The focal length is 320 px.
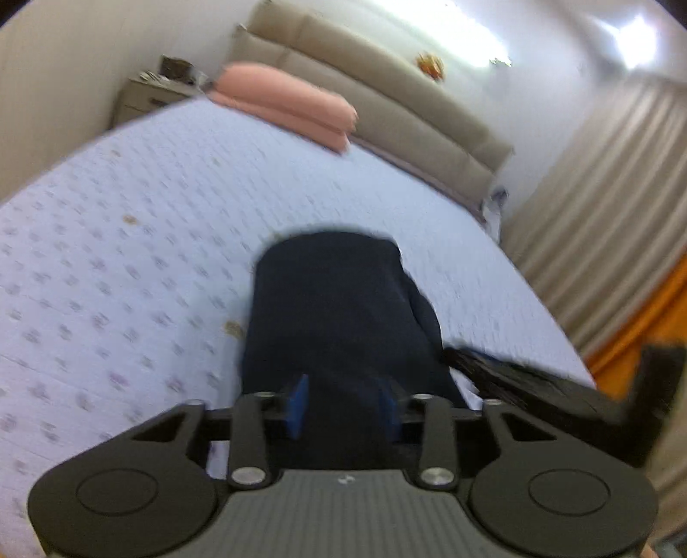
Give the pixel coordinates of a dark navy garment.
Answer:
(339, 309)

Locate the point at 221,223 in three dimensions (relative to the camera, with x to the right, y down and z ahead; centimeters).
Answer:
(-18.5, -8.6, 46.3)

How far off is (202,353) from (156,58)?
2.13 metres

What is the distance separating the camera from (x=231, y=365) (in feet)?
0.96

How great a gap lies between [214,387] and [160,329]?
8.1 centimetres

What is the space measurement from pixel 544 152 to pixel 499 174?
1.599 ft

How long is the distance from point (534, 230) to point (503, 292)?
4.781 ft

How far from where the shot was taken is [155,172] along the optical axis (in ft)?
1.55

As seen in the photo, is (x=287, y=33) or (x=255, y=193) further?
(x=287, y=33)

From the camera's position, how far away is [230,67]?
1045mm

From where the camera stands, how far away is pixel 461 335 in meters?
0.59

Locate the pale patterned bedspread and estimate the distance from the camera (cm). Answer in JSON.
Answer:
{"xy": [127, 239], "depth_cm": 33.7}

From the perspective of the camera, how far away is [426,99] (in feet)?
5.69

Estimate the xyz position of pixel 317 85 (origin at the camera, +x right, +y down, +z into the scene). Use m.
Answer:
(-0.148, -1.097, 1.581)

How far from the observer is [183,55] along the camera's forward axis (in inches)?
58.91

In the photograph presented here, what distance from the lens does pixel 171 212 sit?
421mm

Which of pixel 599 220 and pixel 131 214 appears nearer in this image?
pixel 131 214

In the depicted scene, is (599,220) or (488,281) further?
(599,220)

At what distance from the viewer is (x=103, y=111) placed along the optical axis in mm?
1180
